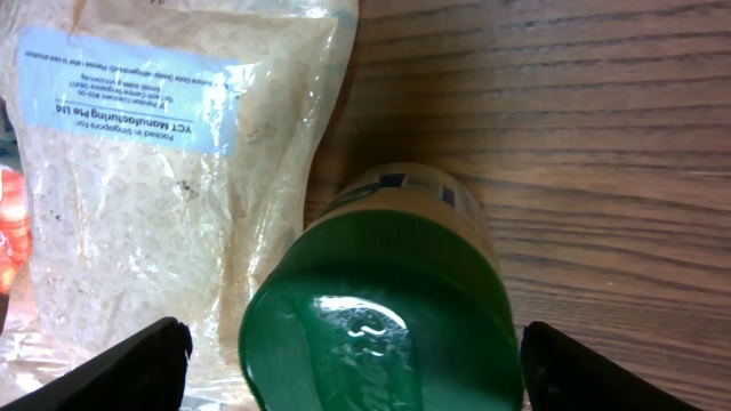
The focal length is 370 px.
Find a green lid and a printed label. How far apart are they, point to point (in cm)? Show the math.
Green lid: pixel (379, 332), depth ≈ 7.6 cm
Printed label: pixel (107, 89), depth ≈ 12.4 cm
Gap across the image ≈ 11.1 cm
Depth gap = 12.4 − 7.6 = 4.8 cm
Total distance = √(gap across the image² + depth gap²) = √(11.1² + 4.8²) = 12.1 cm
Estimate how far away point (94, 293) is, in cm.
16.2
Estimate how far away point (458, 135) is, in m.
0.144
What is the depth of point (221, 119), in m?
0.128
